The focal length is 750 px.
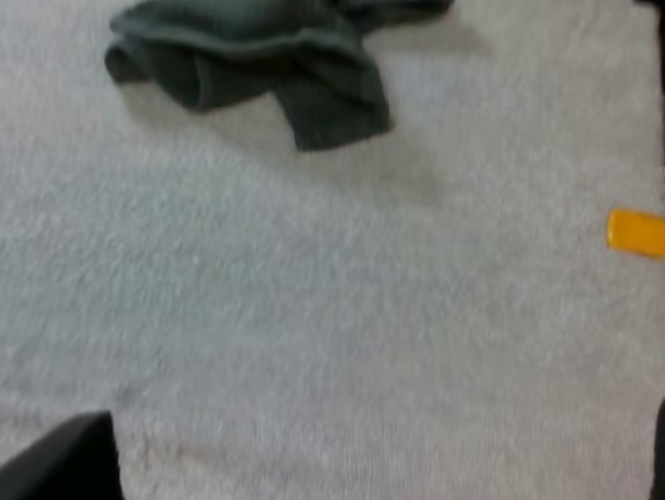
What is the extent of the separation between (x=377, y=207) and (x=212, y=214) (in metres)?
0.098

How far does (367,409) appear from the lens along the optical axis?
39.6cm

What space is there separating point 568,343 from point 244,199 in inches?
8.04

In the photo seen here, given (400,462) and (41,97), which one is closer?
(400,462)

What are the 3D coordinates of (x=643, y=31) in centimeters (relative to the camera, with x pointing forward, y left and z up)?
(51.0, -21.2, 14.9)

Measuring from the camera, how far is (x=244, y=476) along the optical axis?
1.251 ft

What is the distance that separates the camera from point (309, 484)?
37.9 cm

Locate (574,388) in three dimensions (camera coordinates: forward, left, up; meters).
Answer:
(0.401, -0.130, -0.075)

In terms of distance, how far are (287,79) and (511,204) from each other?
15.7cm

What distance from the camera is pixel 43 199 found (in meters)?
0.447

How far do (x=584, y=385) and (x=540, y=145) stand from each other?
0.506 ft

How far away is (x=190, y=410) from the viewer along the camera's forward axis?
39.7 centimetres

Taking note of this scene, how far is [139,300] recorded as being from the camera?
1.400 ft

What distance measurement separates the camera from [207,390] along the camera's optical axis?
40.2cm

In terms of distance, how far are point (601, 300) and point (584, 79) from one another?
157 millimetres

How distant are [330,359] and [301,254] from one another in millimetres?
66

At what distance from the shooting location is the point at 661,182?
0.458 metres

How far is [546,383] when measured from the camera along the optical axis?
1.321 feet

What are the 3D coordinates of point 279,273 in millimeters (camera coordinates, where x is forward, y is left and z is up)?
(433, 31, -14)
